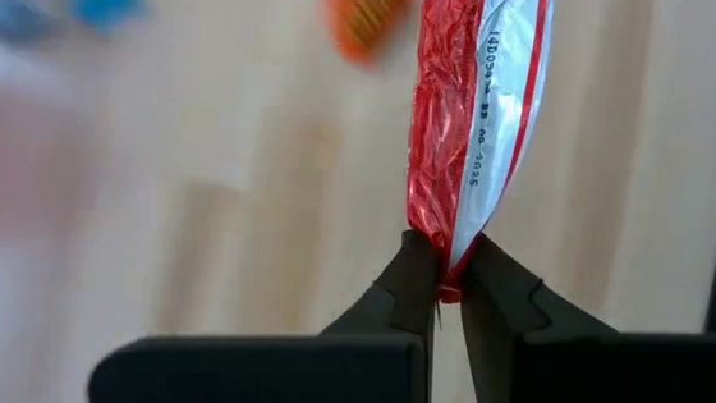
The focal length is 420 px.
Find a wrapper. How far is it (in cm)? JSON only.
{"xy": [483, 50], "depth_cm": 8.8}
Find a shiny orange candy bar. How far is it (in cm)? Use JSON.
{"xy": [367, 0], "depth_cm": 20.6}
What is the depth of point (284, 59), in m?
0.230
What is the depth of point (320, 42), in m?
0.231
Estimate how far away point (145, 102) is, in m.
0.228
